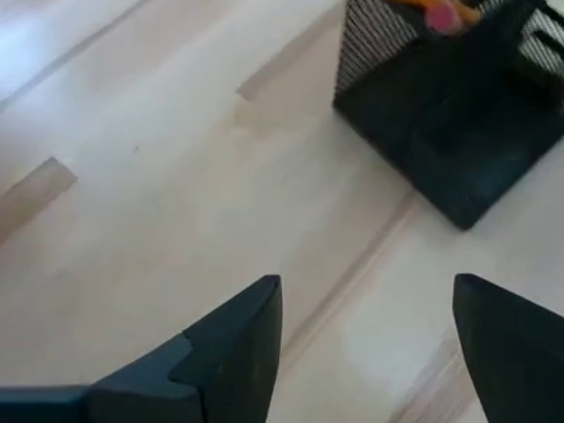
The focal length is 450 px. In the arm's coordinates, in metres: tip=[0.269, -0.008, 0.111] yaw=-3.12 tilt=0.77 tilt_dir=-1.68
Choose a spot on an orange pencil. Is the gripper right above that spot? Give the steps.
Orange pencil: pixel (450, 14)
Spot straight below the gripper: (320, 353)
Gap right in the image ~ 0.046 m
Gap up in the image ~ 0.128 m
Image right, in the arm's axes = (cos(yaw), sin(yaw)) = (cos(-3.12), sin(-3.12)) = (-1.000, -0.022)
Image up, in the arm's axes = (-sin(yaw), cos(yaw)) = (0.022, -1.000)
Move = gap right * image right + gap up * image up = 0.046 * (-1.000, -0.022) + 0.128 * (0.022, -1.000) = (-0.043, -0.129) m
Target = tip + move = (0.269, -0.008) + (-0.043, -0.129) = (0.226, -0.137) m
Distance to move = sqrt((-0.043)**2 + (-0.129)**2) = 0.136 m
Lined up (within 0.02 m)? 0.136 >= 0.02, so no
